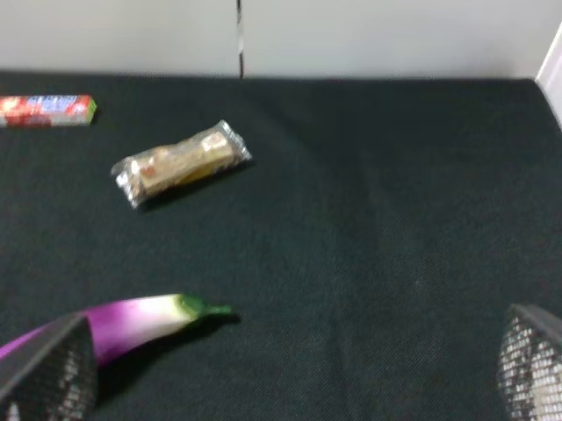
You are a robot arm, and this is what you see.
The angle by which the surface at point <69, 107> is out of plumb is 89 degrees.
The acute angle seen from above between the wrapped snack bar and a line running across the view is 35 degrees.
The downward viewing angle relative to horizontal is 48 degrees.
